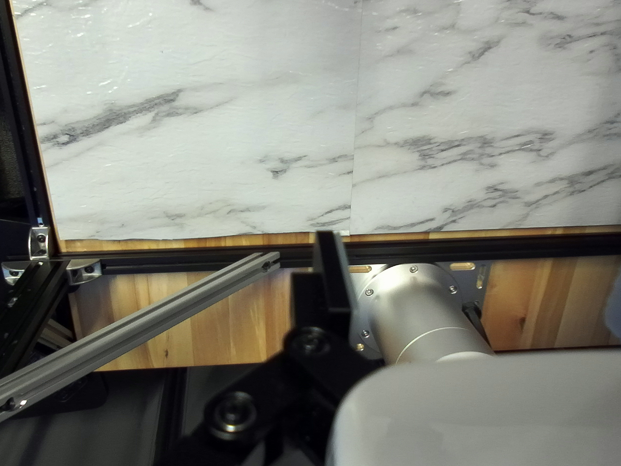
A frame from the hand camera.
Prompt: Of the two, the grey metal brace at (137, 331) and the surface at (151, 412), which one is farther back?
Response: It's the surface at (151, 412).

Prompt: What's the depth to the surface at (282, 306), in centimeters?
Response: Depth: 58.4 centimeters.

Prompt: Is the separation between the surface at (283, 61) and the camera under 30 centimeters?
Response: No.

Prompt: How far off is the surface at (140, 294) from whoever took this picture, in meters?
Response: 0.552 meters or so.

